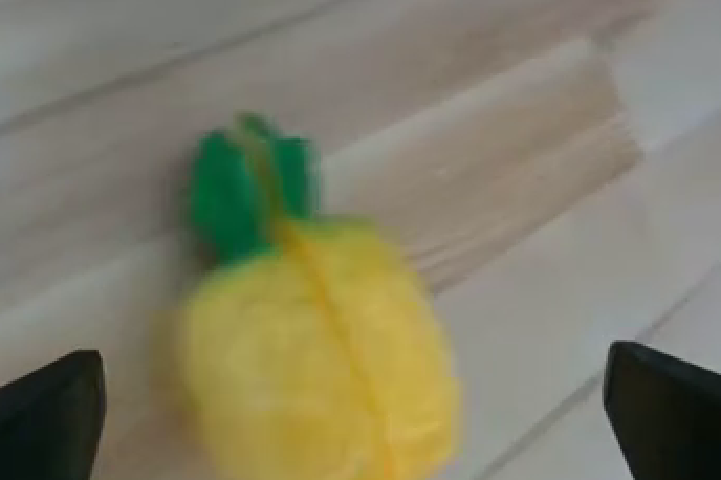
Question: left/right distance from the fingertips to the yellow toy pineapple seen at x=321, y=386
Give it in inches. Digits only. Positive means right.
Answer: -0.2

